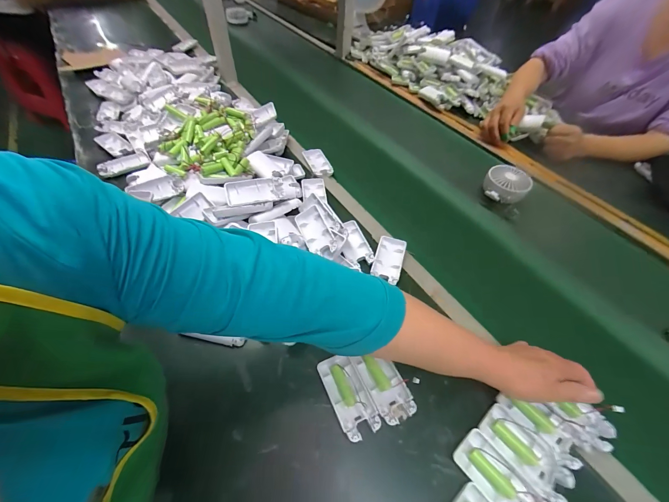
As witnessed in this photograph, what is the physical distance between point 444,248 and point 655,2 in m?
0.815

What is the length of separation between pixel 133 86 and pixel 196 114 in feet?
0.969

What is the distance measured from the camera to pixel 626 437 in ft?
1.418

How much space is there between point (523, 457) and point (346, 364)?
221 mm

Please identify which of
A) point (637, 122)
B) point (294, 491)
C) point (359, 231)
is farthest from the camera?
point (637, 122)

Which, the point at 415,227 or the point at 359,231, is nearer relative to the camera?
the point at 359,231

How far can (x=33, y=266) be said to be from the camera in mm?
150

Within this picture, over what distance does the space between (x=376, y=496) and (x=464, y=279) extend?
42.6 centimetres

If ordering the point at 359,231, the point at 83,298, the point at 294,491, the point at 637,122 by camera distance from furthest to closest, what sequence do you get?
the point at 637,122, the point at 359,231, the point at 294,491, the point at 83,298

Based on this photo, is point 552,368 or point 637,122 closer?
point 552,368

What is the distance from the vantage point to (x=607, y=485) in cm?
31.3

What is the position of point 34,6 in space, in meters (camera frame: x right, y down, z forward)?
(-1.732, -1.415, 1.645)

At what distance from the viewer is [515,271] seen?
54.4cm

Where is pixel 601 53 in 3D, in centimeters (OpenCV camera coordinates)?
(75.1, -55.7, 80.1)

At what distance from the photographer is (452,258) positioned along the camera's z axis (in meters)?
0.606

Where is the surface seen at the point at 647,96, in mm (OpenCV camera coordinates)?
(792, -390, 719)

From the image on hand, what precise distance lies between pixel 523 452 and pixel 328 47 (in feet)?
4.610

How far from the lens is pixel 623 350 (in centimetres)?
44.8

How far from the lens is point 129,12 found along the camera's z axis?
1396 mm

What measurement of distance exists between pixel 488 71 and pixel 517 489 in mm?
940

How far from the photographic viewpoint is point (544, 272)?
1.699 feet

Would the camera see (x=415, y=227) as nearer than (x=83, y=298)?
No

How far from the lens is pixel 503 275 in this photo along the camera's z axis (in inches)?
21.91
